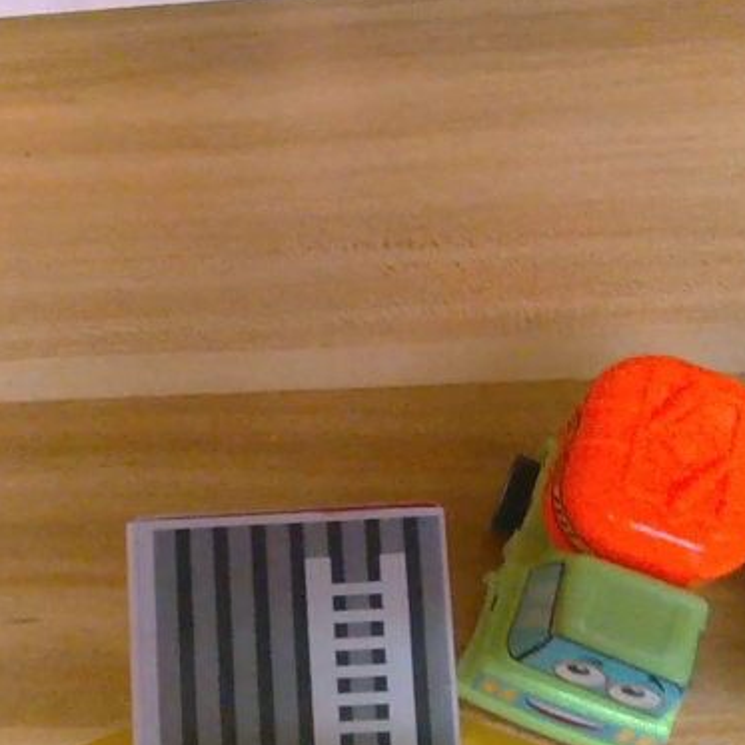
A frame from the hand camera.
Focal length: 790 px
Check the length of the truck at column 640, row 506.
about 5.5 cm
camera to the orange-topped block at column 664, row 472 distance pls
about 9.8 cm
